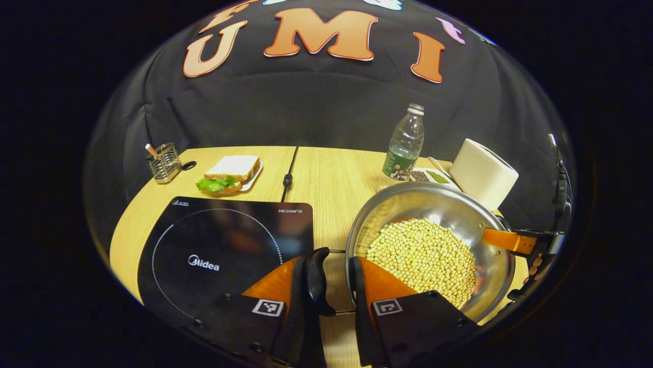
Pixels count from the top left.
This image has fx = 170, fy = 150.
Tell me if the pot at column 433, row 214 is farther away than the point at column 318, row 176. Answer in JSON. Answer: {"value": false}
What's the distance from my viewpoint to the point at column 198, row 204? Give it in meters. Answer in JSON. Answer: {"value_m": 0.212}
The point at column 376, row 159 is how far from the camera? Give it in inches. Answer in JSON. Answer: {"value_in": 20.3}
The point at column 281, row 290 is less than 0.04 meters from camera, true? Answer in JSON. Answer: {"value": false}
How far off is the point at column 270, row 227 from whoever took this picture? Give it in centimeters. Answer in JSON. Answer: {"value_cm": 20.2}
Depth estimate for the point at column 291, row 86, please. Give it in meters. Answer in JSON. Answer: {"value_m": 0.429}
